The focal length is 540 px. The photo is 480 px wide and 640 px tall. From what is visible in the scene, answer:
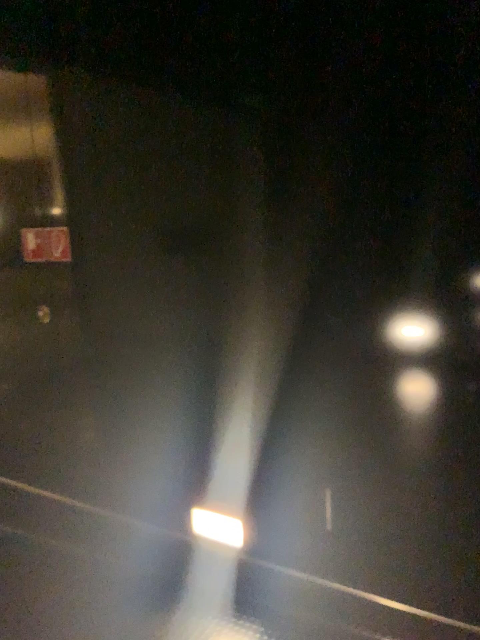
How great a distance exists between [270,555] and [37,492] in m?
1.37

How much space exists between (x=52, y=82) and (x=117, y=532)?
2148 millimetres

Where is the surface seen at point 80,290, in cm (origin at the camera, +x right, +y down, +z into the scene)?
(-74, -11, 251)

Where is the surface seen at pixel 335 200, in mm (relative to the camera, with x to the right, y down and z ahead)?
(320, -376, 1791)

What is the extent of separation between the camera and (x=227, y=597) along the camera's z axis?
7.54 ft

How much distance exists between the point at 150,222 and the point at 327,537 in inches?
55.9

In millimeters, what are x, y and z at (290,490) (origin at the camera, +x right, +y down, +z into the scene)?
(199, 690, 2098)

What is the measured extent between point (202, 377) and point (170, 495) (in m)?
0.64

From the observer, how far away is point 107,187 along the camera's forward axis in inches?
89.8

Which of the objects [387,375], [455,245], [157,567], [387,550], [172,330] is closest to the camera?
[455,245]

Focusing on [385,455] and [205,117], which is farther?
[205,117]

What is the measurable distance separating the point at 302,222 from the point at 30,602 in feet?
6.72

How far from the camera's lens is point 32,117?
252cm

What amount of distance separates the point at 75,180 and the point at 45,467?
148 centimetres

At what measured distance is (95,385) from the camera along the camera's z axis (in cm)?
255

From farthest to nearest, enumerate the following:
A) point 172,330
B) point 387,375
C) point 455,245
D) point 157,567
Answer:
point 157,567 > point 172,330 > point 387,375 > point 455,245

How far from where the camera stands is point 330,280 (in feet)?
6.07

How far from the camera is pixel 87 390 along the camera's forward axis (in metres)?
2.58

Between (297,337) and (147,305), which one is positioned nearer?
(297,337)

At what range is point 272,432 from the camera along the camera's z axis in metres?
2.09

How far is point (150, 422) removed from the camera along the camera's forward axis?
240 centimetres

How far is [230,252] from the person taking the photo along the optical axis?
6.66ft

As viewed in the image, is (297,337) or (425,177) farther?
(297,337)
